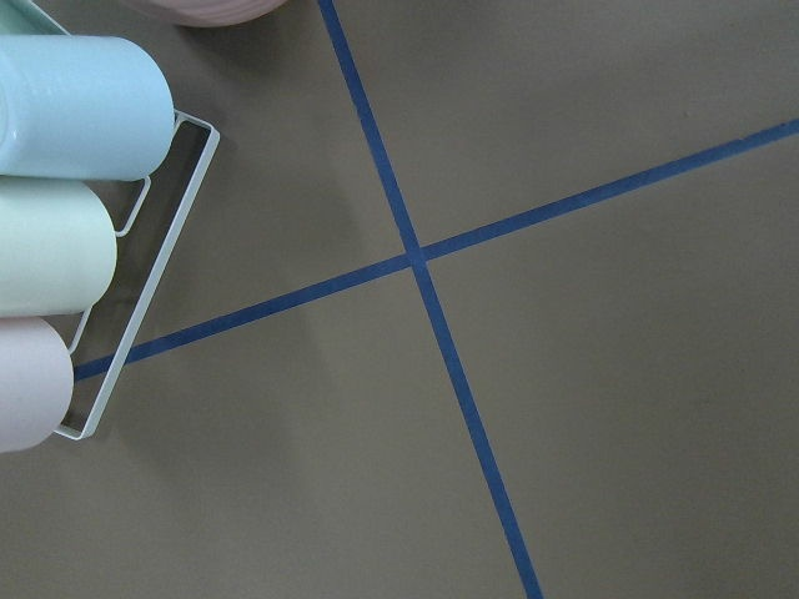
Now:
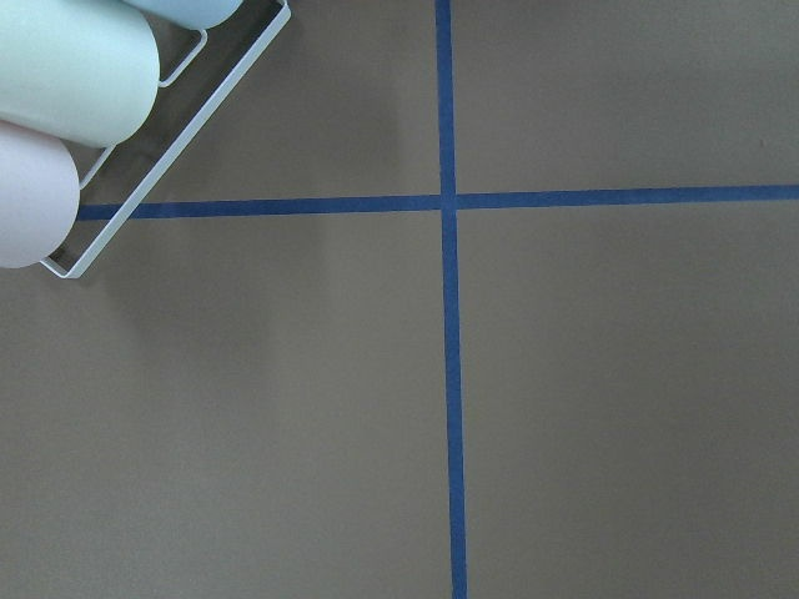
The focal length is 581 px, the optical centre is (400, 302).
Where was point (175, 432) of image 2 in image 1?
[224, 555]
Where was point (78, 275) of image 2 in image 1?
[91, 432]
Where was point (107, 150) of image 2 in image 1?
[86, 312]
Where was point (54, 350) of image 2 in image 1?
[88, 511]
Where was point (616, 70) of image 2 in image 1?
[529, 91]
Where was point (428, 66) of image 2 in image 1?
[358, 142]
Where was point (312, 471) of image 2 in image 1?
[366, 553]
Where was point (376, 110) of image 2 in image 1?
[323, 195]
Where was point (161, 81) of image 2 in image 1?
[118, 232]
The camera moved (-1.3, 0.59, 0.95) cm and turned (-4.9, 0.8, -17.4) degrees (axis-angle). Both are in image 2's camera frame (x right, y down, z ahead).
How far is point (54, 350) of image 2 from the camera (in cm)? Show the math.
In image 1: (88, 511)
Lens distortion: small
Corrected for the turn = (88, 511) rotated by (4.9, -0.8, 17.4) degrees = (43, 357)
Parallax in x = 43 - 54 = -11 px
Pixels from centre = 43 - 400 = -357 px
Depth = (focal length * move right - pixels from centre * move ahead) / parallax = (581 * (-1.3) - (-357) * 0.95) / (-11) = (-755.3 - (-339.15)) / (-11) = -416.15 / (-11) = 37.8 cm
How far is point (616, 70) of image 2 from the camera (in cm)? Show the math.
In image 1: (529, 91)
Lens distortion: small
Corrected for the turn = (529, 91) rotated by (4.9, -0.8, 17.4) degrees = (591, 84)
Parallax in x = 591 - 616 = -25 px
Pixels from centre = 591 - 400 = 191 px
Depth = (focal length * move right - pixels from centre * move ahead) / parallax = (581 * (-1.3) - 191 * 0.95) / (-25) = (-755.3 - 181.45) / (-25) = -936.75 / (-25) = 37.5 cm
